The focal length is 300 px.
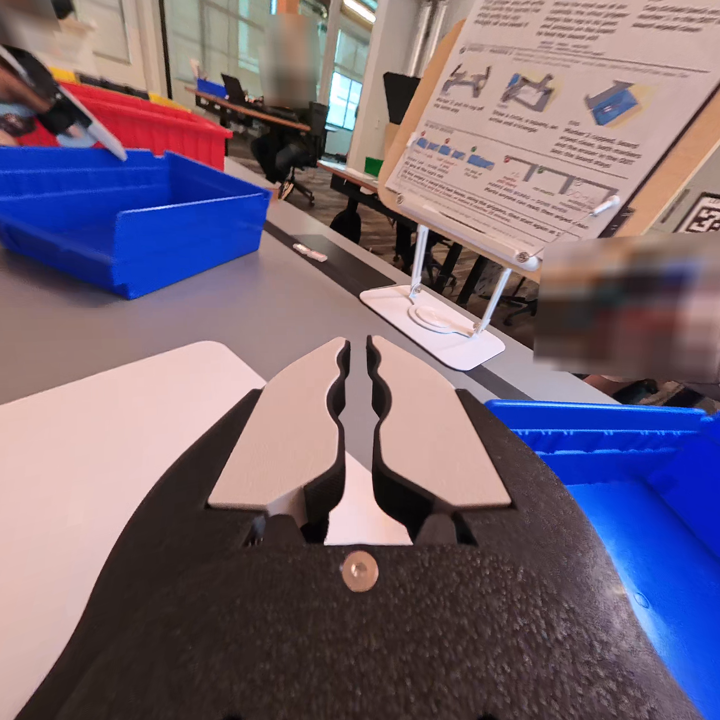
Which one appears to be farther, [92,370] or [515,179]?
[515,179]

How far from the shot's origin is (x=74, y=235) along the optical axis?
1.401 feet

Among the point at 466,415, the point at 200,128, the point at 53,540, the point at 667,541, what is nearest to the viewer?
the point at 466,415

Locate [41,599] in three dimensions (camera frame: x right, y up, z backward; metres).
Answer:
(-0.160, -0.120, -0.151)

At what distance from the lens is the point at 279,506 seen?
0.209ft

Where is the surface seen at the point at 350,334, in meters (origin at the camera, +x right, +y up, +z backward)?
(-0.013, 0.035, -0.418)

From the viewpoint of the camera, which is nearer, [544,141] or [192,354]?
[192,354]

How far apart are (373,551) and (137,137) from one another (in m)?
0.952

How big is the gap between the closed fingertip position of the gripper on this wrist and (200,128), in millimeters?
880

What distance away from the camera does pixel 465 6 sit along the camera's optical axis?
3.737 metres

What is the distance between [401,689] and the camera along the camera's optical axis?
0.126 ft

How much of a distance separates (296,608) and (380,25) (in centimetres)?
584.7

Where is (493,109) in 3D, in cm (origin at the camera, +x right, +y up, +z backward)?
(16.1, 30.2, -36.4)

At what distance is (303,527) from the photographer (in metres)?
0.206

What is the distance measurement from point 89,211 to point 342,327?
416mm

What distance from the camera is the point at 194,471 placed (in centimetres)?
7.0

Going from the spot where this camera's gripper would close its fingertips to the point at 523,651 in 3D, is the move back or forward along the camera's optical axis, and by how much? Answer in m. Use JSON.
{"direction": "back", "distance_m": 0.103}

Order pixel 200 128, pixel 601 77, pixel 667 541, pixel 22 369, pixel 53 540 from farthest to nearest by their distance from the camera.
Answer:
pixel 200 128
pixel 601 77
pixel 667 541
pixel 22 369
pixel 53 540

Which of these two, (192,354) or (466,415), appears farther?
(192,354)

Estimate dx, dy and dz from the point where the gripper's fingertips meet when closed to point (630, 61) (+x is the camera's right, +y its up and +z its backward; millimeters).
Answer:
(261, 279, -147)

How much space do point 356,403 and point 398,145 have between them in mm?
387

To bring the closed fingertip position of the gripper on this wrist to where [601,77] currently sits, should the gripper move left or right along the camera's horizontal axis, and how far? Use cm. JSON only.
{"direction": "right", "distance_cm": 24.4}

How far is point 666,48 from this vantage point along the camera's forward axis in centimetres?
27.6

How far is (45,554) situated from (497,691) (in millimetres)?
237

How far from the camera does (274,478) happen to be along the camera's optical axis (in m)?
0.068

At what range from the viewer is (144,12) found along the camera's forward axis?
4.542 m

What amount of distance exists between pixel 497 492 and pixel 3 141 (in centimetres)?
94.9
